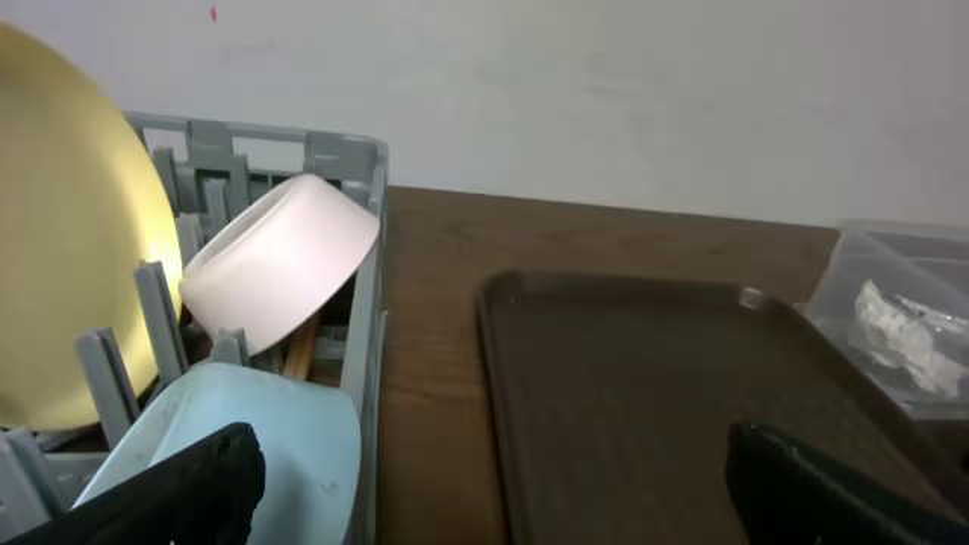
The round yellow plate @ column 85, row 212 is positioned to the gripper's left.
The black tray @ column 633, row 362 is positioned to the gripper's right.
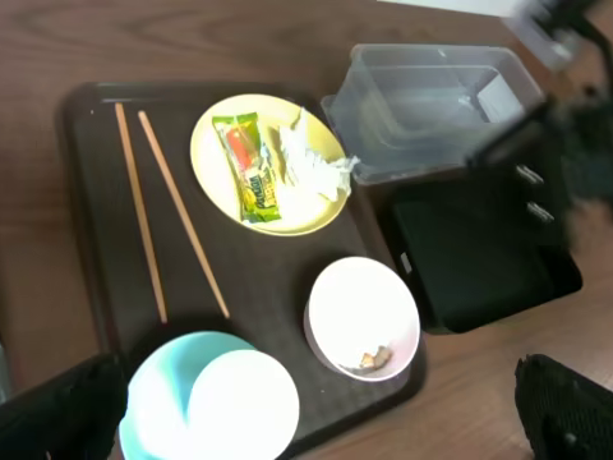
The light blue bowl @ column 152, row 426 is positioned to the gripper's left.
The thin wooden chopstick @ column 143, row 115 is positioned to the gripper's left.
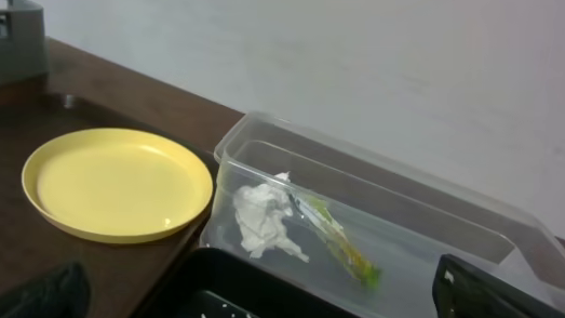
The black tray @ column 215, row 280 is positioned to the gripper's left.
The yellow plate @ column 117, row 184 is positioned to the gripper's left.
